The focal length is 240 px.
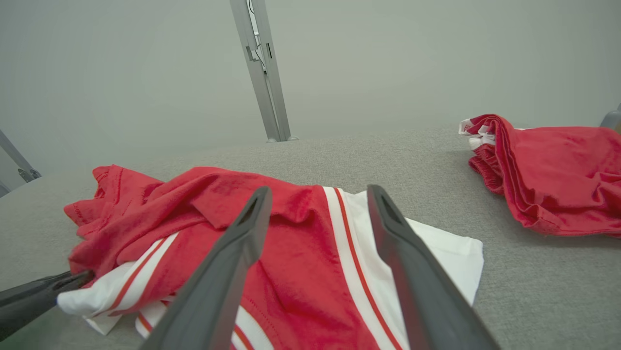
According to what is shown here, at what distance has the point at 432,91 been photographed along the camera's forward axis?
63.3 centimetres

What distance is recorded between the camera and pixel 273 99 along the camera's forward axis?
0.68 meters

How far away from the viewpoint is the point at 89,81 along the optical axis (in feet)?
2.22

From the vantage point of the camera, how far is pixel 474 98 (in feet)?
2.08

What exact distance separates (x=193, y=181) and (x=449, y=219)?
0.24 meters

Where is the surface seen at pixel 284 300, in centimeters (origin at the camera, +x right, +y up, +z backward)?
(-1.7, -8.6, -16.5)

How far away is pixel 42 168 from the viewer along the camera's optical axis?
885mm

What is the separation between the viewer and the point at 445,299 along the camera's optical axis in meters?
0.06

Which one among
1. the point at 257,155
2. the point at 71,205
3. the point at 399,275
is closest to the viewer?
the point at 399,275

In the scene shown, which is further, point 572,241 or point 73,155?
point 73,155

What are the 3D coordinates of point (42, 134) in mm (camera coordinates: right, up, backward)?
(-934, 144, -794)

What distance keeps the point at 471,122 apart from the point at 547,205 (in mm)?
120

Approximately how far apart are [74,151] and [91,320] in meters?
0.95

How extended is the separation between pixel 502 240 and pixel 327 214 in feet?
0.52

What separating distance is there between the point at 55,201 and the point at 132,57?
45.3 centimetres

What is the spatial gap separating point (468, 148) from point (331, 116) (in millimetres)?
418

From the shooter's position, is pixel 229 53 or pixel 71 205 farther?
pixel 229 53

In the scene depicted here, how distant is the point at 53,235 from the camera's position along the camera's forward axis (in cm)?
29.2

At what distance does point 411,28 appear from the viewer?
0.55 meters

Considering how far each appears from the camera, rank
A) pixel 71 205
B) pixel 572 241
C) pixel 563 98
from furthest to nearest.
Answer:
pixel 563 98 → pixel 71 205 → pixel 572 241

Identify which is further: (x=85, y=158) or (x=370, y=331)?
(x=85, y=158)

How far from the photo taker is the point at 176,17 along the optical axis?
572mm

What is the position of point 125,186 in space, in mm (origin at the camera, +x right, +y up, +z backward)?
(-226, -14, -292)
